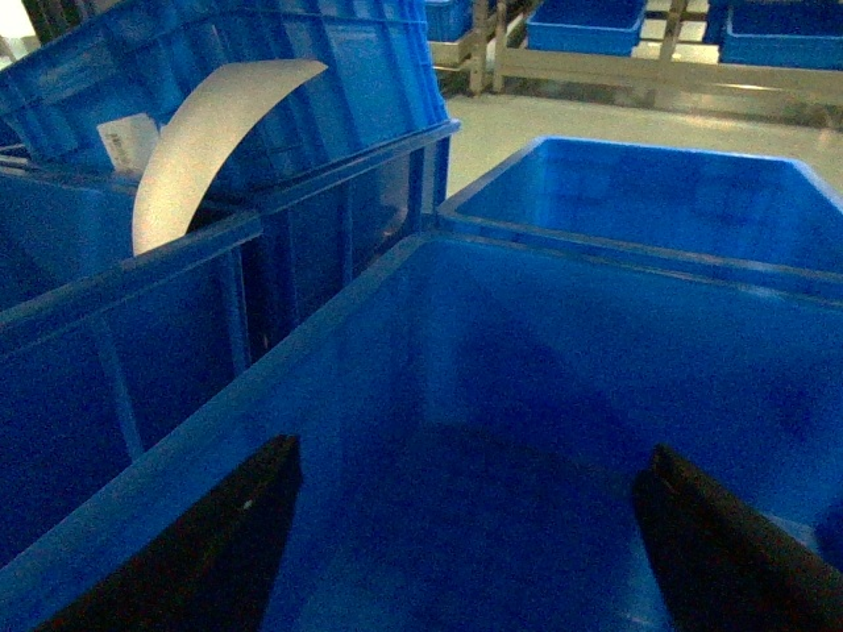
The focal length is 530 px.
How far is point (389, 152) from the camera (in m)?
0.573
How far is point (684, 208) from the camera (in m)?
0.678
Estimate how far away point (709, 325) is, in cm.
32.1
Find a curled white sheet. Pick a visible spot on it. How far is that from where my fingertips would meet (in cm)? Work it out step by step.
Where the fingertips would meet: pixel (478, 447), depth ≈ 10.0 cm
Curled white sheet: pixel (196, 146), depth ≈ 34.9 cm
Ahead = object depth − fingertip depth = 34.9 − 10.0 = 24.9 cm
Right of the fingertips ≈ -16.5 cm
Down from the fingertips ≈ -14.3 cm
Straight-line distance = √(ahead² + right² + down²) = √(24.9² + (-16.5)² + (-14.3)²) = 33.1 cm
